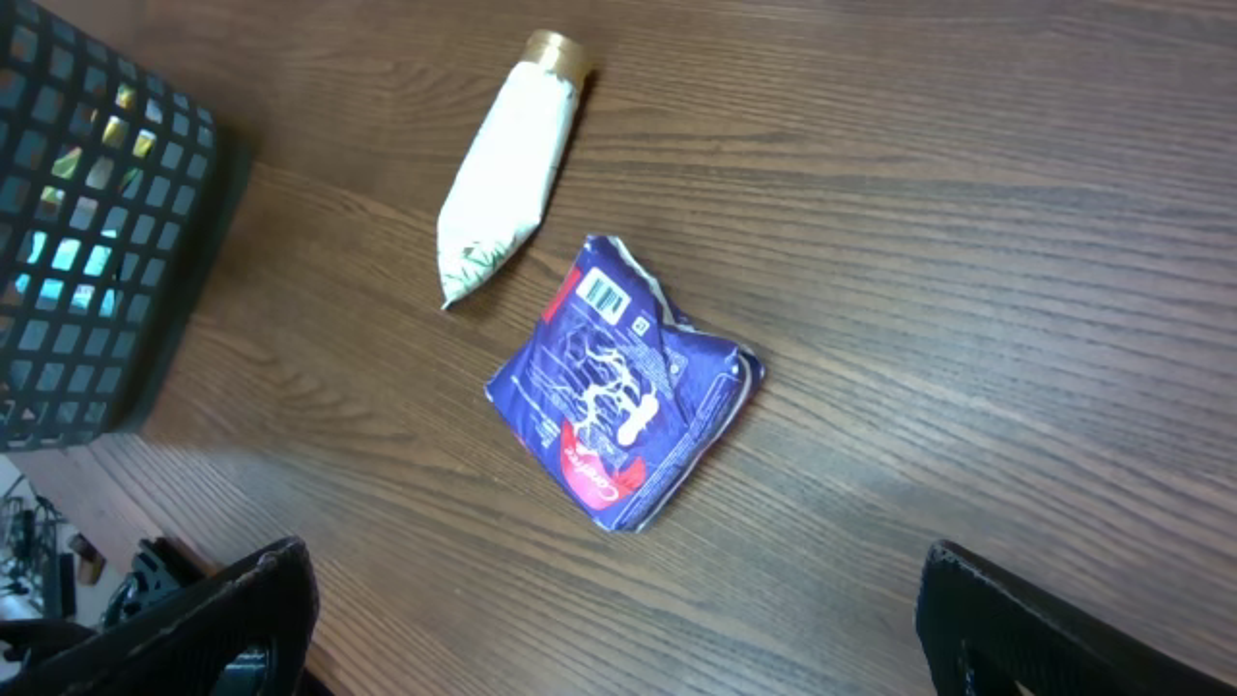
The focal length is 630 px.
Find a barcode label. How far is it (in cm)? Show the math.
Position in the image: (600, 290)
Endpoints: (583, 276), (622, 312)
Size in pixels = √((622 - 583)² + (312 - 276)²) = 53 px
Real size ≈ 3.2 cm
Depth = focal length · real size / size in pixels = 630 · 3.2 / 53 = 38.0 cm
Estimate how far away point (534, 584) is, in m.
0.415
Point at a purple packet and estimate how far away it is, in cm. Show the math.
Position in the image: (625, 387)
Endpoints: (537, 322), (698, 458)
Size in pixels = √((698 - 537)² + (458 - 322)²) = 211 px
Real size ≈ 12.3 cm
Depth = focal length · real size / size in pixels = 630 · 12.3 / 211 = 36.7 cm
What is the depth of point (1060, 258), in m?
0.318
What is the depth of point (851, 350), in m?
0.354
